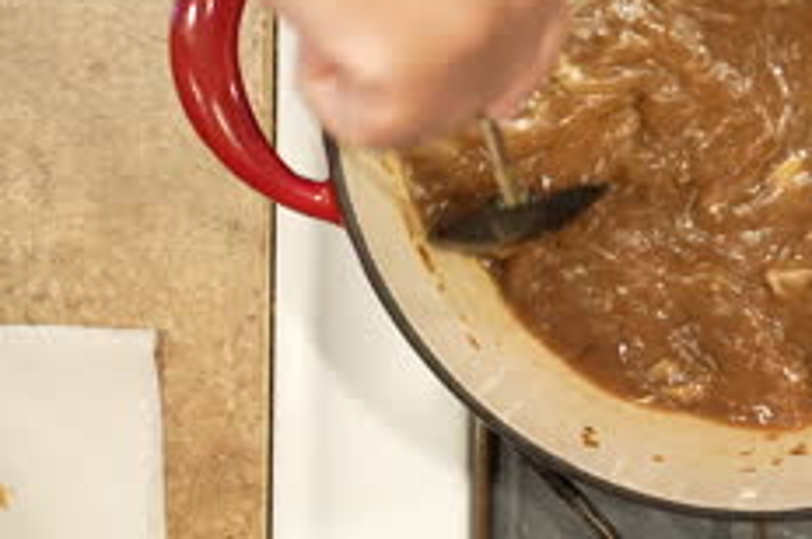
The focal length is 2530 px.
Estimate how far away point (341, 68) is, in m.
0.511
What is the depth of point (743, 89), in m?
0.842
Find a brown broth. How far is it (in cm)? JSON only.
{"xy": [799, 78], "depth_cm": 84.0}
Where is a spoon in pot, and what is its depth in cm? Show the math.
Pixel: (512, 208)
Endpoints: (432, 236), (607, 187)
Size in the image = √((607 - 432)² + (236 - 187)²) = 182 px
Actual size ≈ 5.9 cm
Distance from the camera = focal length · actual size / size in the image = 2530 · 5.9 / 182 = 82.0 cm
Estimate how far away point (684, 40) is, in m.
0.843
